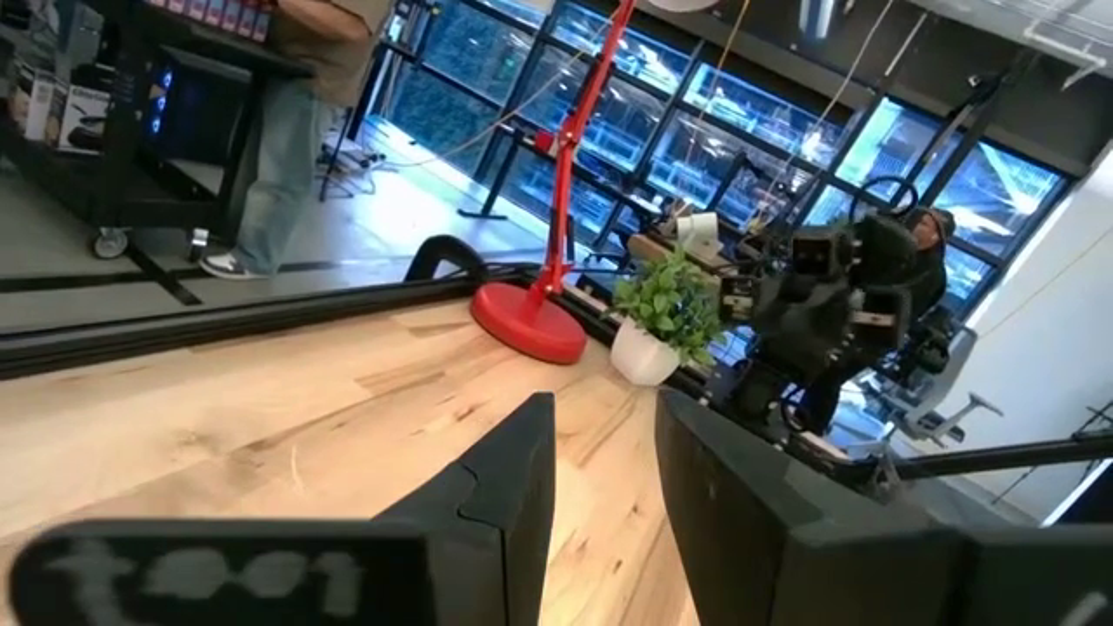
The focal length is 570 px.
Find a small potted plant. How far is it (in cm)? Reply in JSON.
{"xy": [666, 305], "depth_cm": 64.9}
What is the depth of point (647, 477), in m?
0.51
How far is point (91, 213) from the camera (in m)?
1.84
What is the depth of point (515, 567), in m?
0.06
